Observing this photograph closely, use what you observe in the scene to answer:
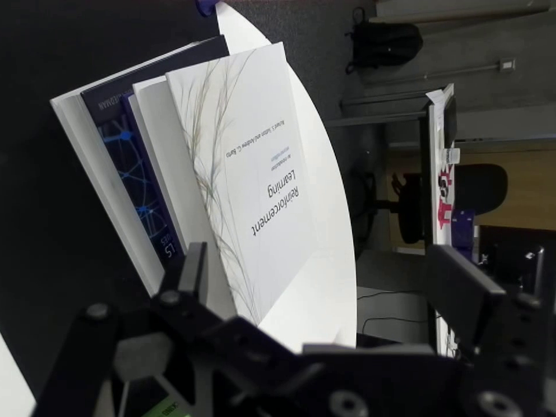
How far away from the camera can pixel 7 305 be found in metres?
0.286

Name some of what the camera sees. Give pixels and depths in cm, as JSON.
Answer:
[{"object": "white book", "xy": [245, 179], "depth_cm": 34.8}]

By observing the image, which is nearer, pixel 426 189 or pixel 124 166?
pixel 124 166

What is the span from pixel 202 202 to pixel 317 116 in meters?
0.535

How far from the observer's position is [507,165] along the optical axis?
3.566 meters

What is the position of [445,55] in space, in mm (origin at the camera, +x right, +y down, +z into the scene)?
(1240, -1146, 3111)

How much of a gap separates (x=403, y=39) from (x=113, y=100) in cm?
316.0

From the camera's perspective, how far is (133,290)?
390 millimetres

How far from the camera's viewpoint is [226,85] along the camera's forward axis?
322 mm

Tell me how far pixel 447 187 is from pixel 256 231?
2.307 m

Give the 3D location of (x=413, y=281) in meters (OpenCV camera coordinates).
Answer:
(0.921, 0.501, 2.847)

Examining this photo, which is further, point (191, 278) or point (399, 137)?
point (399, 137)

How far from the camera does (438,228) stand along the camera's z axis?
7.552ft

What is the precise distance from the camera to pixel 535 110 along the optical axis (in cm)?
309.1

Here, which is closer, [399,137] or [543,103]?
[543,103]

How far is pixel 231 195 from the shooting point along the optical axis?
1.083 ft

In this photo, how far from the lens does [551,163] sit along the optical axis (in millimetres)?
3429

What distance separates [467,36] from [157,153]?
330.5cm
